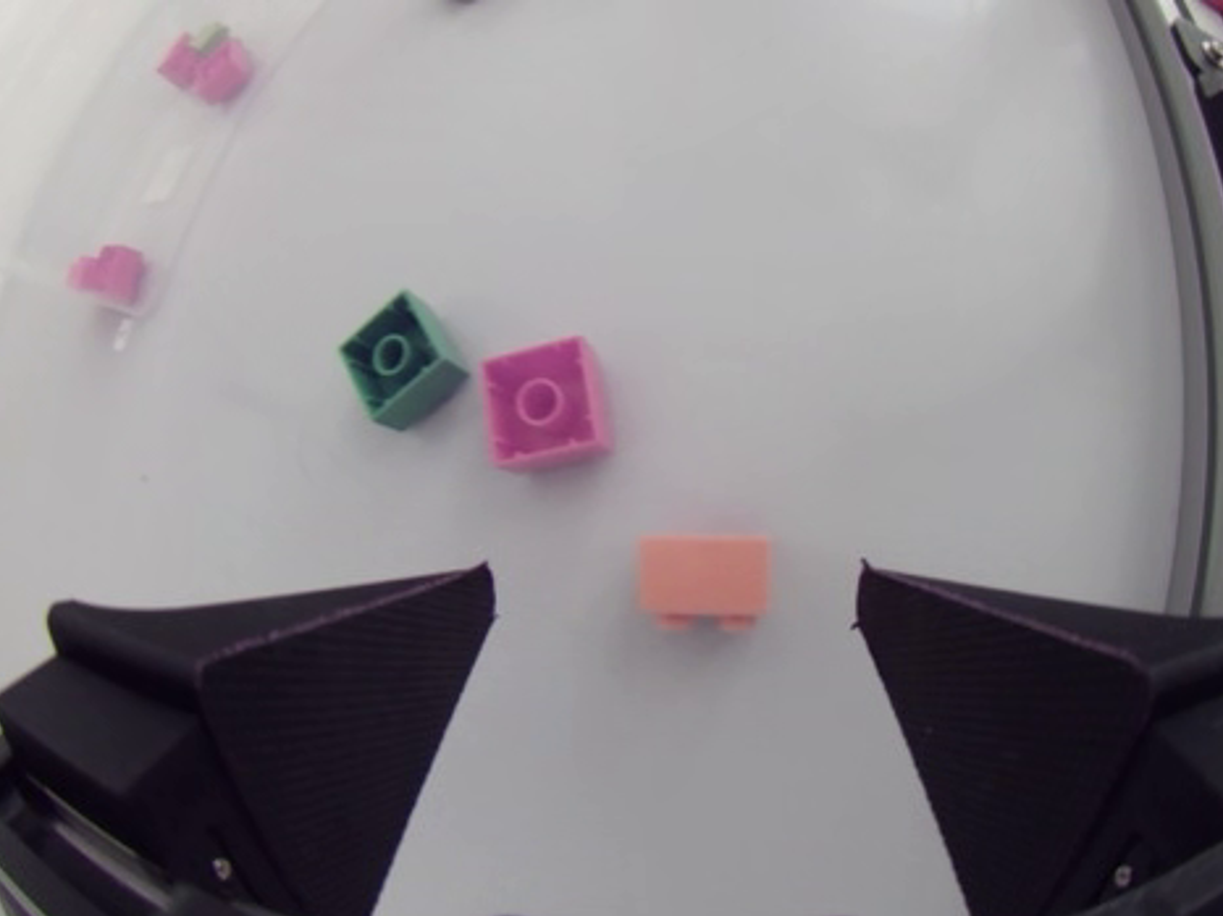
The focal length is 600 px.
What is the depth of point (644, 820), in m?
0.16
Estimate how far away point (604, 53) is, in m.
0.21
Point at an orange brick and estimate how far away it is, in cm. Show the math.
Location: (707, 578)
Edge pixels: (636, 582), (770, 582)
Span in the image = 770 − 636 = 134 px
Actual span ≈ 3.2 cm
Depth = focal length × actual span ÷ span in the image = 600 × 3.2 ÷ 134 = 14.3 cm
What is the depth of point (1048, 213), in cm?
17.7
